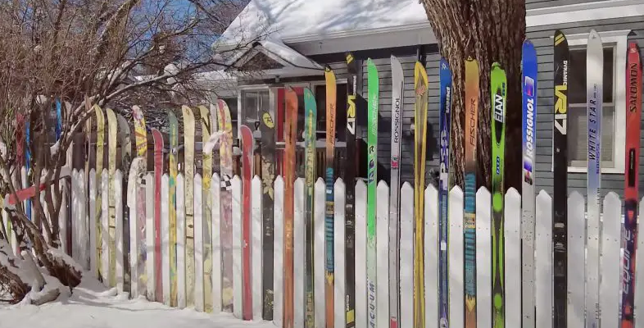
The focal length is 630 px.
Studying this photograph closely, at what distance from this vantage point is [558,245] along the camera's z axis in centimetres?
277

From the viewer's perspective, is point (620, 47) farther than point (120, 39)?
Yes

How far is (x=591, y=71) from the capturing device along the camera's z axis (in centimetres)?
273

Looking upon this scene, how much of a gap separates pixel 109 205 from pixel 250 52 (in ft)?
21.6

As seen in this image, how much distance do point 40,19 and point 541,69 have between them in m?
6.57

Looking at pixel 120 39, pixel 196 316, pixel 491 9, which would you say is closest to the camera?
pixel 491 9

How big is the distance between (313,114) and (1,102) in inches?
102

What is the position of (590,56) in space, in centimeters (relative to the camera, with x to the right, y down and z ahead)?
(120, -48, 273)

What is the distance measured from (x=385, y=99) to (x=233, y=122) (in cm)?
456

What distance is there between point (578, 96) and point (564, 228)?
22.5ft

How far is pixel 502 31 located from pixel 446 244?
4.08 feet

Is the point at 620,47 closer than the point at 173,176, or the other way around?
the point at 173,176

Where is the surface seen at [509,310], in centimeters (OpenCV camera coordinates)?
(89, 69, 291)

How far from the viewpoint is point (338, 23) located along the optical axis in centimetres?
1090

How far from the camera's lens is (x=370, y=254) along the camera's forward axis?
343 centimetres

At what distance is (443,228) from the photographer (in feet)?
10.4

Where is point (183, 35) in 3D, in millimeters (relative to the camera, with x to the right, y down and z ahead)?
(-1671, -1558, 7727)

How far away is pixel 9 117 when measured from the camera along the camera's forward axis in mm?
4848

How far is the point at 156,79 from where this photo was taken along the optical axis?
6.54 meters

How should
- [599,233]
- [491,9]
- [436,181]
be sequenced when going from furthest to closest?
[436,181] → [491,9] → [599,233]

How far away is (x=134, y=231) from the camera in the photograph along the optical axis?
4695 mm

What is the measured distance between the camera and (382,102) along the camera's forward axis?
1111 centimetres
